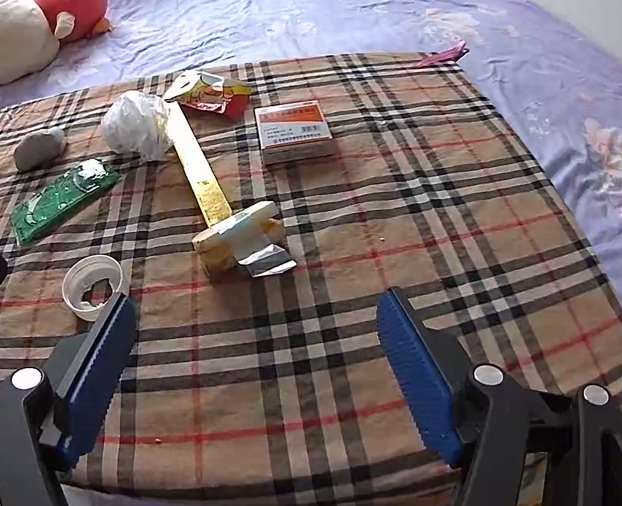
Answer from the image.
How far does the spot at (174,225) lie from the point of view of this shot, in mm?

244 millimeters

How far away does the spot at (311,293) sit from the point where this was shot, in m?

0.214 meters

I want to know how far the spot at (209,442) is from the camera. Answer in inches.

6.5 inches

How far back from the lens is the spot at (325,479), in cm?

15.3 centimeters

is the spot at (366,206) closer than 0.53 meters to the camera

yep

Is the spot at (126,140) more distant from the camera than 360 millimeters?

nope

